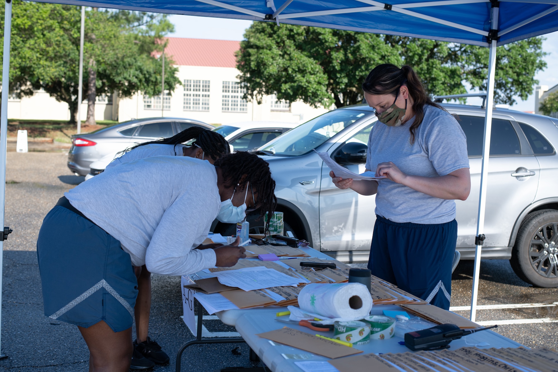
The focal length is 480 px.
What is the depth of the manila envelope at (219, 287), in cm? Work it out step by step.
Edges: (194, 281), (239, 288)
Real span ≈ 22.0 cm
Apparent span = sqrt((239 - 194)^2 + (288 - 281)^2) = 46 px
Depth = focal length * real span / apparent span = 480 * 22.0 / 46 = 229.6 cm
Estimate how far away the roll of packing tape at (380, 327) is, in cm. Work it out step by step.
Edges: (360, 320), (395, 320)
Real span ≈ 13.2 cm
Apparent span = 395 - 360 = 35 px
Depth = focal length * real span / apparent span = 480 * 13.2 / 35 = 181.0 cm
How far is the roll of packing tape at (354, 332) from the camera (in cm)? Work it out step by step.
Edges: (333, 331), (370, 333)
Real span ≈ 13.4 cm
Apparent span = sqrt((370 - 333)^2 + (333 - 331)^2) = 37 px
Depth = focal length * real span / apparent span = 480 * 13.4 / 37 = 173.8 cm
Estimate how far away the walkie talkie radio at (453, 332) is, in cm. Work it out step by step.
Edges: (406, 346), (496, 325)
Real span ≈ 33.4 cm
Apparent span = sqrt((496 - 406)^2 + (346 - 325)^2) = 92 px
Depth = focal length * real span / apparent span = 480 * 33.4 / 92 = 174.3 cm
